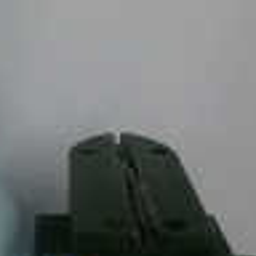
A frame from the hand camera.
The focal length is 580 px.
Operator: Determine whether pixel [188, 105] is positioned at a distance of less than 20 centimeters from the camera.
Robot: Yes
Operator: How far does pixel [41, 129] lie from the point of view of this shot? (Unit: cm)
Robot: 12.1 centimeters
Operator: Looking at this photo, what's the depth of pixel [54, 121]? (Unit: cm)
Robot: 12.2 centimeters
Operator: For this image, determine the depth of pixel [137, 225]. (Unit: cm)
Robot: 7.7 centimeters
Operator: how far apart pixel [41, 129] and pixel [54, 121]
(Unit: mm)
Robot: 3 millimeters
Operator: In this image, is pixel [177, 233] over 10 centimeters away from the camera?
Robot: No
